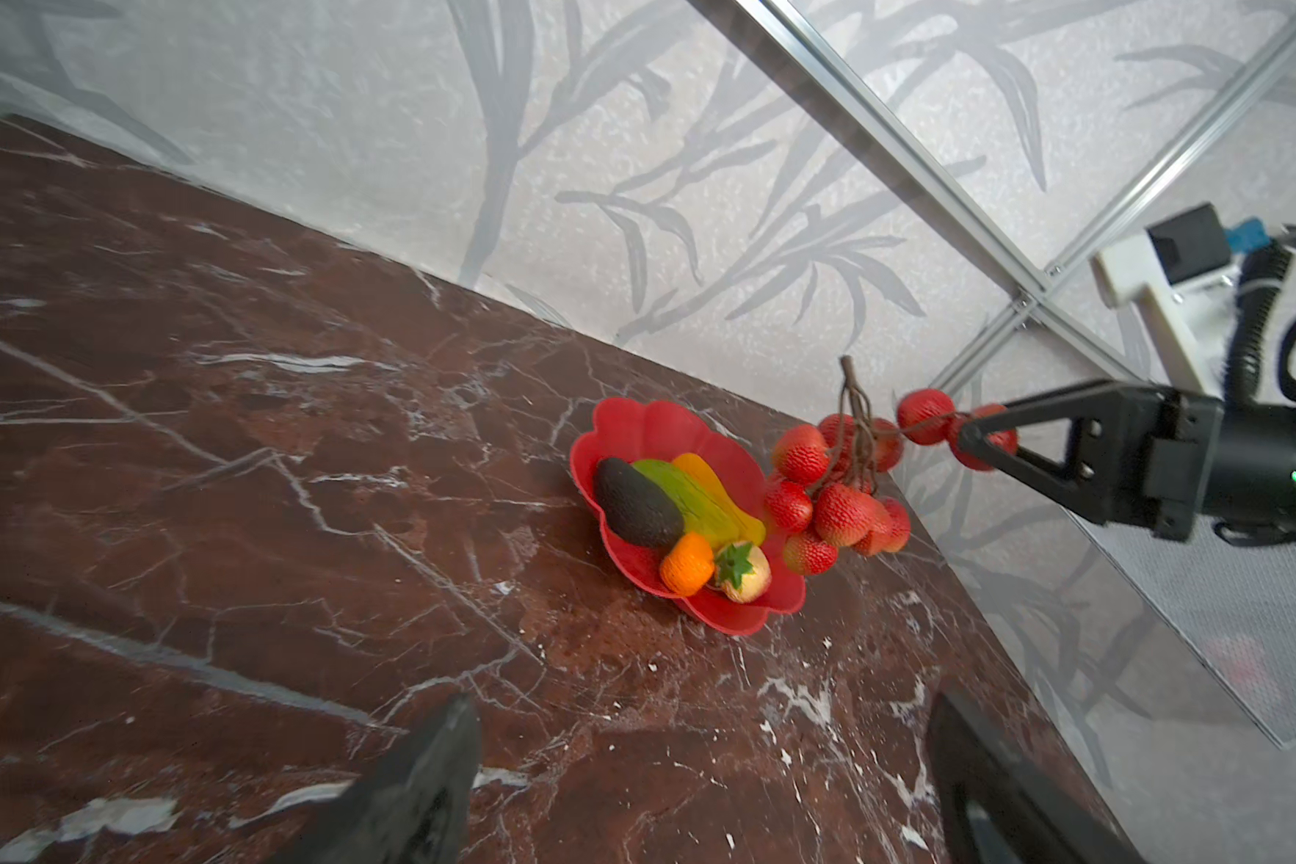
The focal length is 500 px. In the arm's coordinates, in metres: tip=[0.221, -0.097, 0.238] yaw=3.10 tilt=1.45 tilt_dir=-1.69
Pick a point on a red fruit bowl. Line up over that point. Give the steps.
Red fruit bowl: at (658, 429)
Where the gripper would land: below the image
Error right in the image ≈ 0.076 m
Error up in the image ≈ 0.395 m
Image right, in the arm's axes = (cos(yaw), sin(yaw)) = (cos(3.10), sin(3.10)) = (-0.999, 0.042)
Image up, in the arm's axes = (-sin(yaw), cos(yaw)) = (-0.042, -0.999)
Move = error right · image right + error up · image up = 0.076 · (-0.999, 0.042) + 0.395 · (-0.042, -0.999) = (-0.093, -0.391) m
New position = tip + move = (0.221, -0.097) + (-0.093, -0.391) = (0.128, -0.488) m
Length of the move = √((-0.093)² + (-0.391)²) = 0.402 m
Lined up before the move (within 0.02 m)? 0.402 ≥ 0.02, so no
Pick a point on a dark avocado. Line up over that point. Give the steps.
Dark avocado: at (643, 515)
Where the gripper would land: below the image
Error right in the image ≈ 0.069 m
Error up in the image ≈ 0.263 m
Image right, in the arm's axes = (cos(yaw), sin(yaw)) = (cos(3.10), sin(3.10)) = (-0.999, 0.042)
Image up, in the arm's axes = (-sin(yaw), cos(yaw)) = (-0.042, -0.999)
Move = error right · image right + error up · image up = 0.069 · (-0.999, 0.042) + 0.263 · (-0.042, -0.999) = (-0.080, -0.260) m
New position = tip + move = (0.221, -0.097) + (-0.080, -0.260) = (0.141, -0.357) m
Length of the move = √((-0.080)² + (-0.260)²) = 0.272 m
Lined up before the move (within 0.02 m)? 0.272 ≥ 0.02, so no
